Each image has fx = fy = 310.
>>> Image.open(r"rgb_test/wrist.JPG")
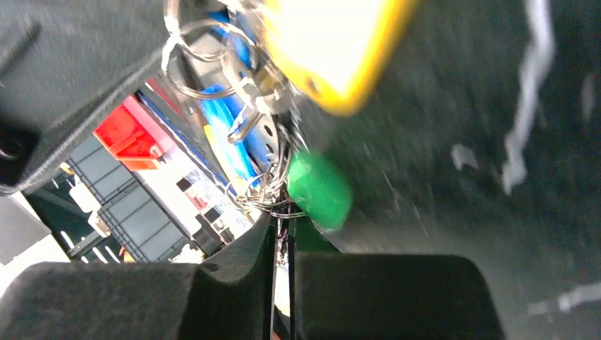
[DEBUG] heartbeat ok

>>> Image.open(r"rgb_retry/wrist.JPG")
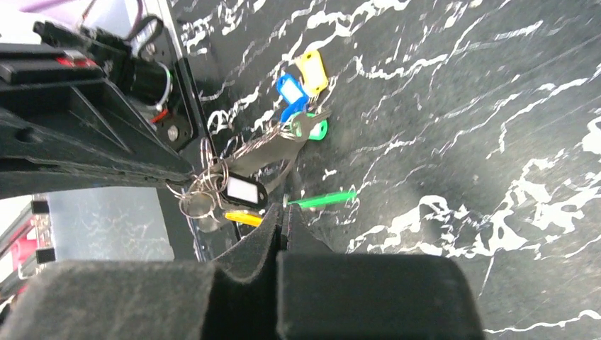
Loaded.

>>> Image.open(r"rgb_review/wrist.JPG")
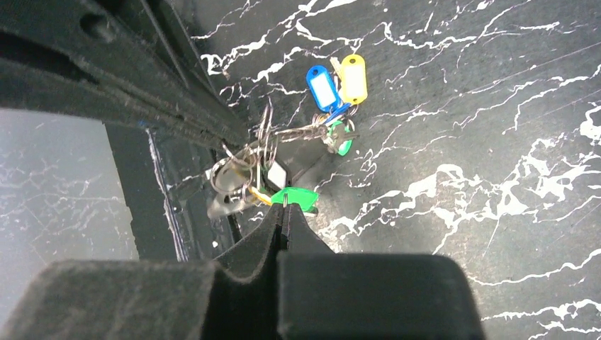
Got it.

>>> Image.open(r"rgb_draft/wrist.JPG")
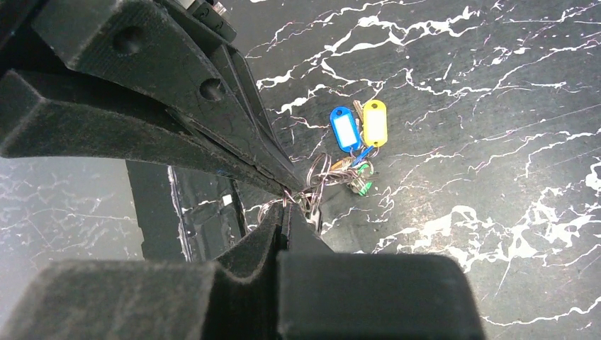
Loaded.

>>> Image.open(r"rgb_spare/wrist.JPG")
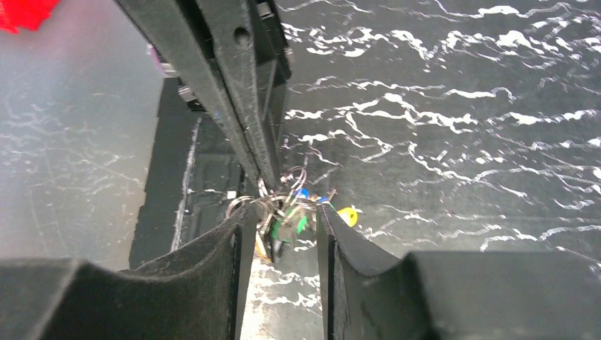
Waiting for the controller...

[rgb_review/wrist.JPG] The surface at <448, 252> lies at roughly 26.2 centimeters from the camera.
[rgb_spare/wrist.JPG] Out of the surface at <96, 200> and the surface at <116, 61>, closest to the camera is the surface at <96, 200>.
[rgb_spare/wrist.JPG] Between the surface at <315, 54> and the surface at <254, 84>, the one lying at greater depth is the surface at <315, 54>.
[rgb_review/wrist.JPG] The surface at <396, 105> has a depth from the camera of 28.0 centimeters.
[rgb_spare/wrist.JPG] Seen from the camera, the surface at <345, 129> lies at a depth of 39.1 centimeters.
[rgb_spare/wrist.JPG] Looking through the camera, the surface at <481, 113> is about 38.6 centimeters away.
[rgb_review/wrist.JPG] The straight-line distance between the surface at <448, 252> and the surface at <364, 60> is 18.9 centimeters.
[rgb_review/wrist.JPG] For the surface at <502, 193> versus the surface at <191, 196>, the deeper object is the surface at <191, 196>.
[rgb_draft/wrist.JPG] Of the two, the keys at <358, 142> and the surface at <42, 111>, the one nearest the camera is the surface at <42, 111>.
